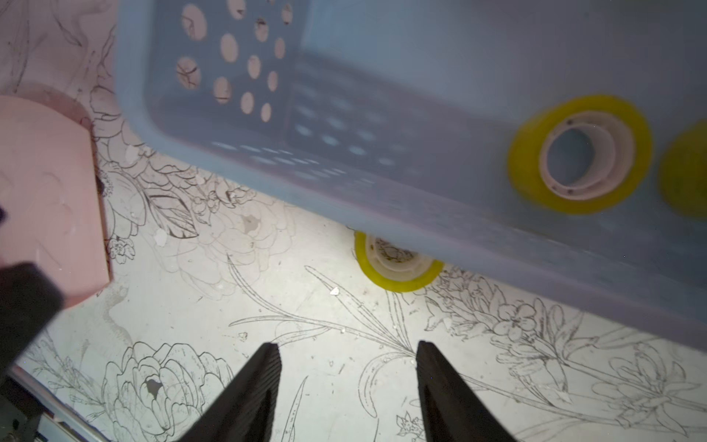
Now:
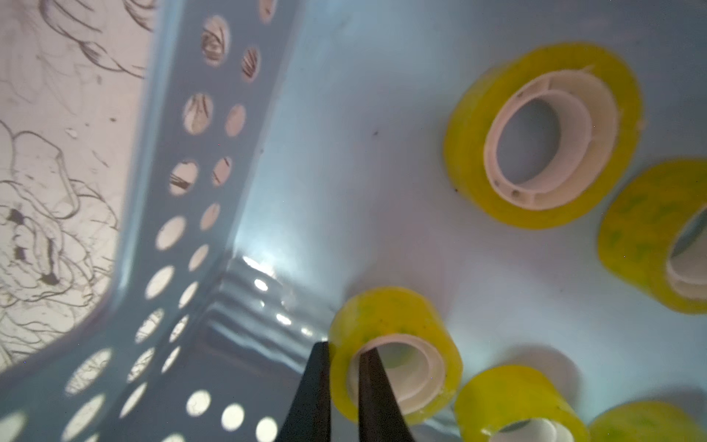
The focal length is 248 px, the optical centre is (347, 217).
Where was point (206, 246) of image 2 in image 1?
[285, 41]
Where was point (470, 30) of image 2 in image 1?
out of view
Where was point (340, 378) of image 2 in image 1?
moved
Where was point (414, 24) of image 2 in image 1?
out of view
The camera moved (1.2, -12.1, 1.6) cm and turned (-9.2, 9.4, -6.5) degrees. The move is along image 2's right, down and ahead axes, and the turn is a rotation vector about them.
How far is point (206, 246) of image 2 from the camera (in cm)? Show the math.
In image 1: (285, 41)
Lens distortion: small, but non-square pixels can throw off triangulation
Estimated depth ~ 9.3 cm
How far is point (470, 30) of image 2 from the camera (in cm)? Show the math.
In image 1: out of view, so can't triangulate
Estimated depth ~ 8.2 cm
